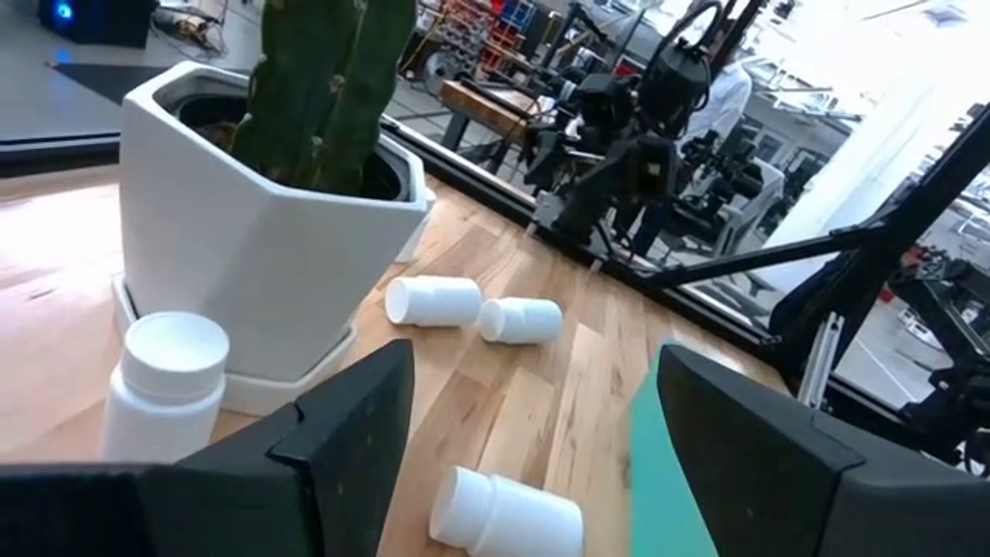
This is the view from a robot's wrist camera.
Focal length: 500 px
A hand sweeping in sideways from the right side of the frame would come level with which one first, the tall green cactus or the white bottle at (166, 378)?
the tall green cactus

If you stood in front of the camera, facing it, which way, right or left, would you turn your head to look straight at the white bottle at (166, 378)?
right

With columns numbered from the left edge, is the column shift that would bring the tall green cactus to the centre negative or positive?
positive

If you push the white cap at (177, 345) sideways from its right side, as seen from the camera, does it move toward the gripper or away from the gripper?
away from the gripper

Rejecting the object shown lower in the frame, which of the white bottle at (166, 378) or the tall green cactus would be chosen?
the tall green cactus

